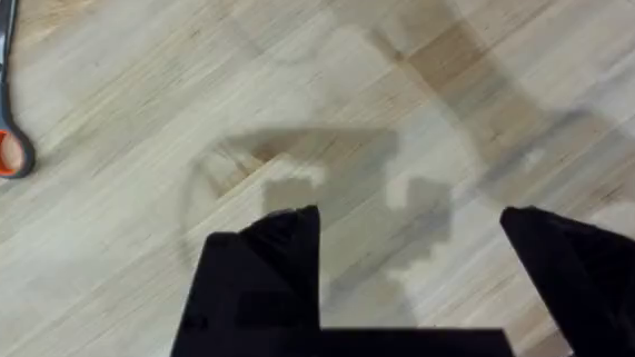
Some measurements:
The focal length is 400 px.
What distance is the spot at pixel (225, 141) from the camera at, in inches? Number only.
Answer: 16.2
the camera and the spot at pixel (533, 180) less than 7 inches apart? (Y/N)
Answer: N
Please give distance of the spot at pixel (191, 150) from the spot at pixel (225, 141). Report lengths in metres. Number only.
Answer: 0.034
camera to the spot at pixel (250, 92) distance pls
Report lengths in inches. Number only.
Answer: 16.2
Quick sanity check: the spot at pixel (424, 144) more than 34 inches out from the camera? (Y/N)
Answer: N
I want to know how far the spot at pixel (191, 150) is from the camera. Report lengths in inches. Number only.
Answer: 16.1
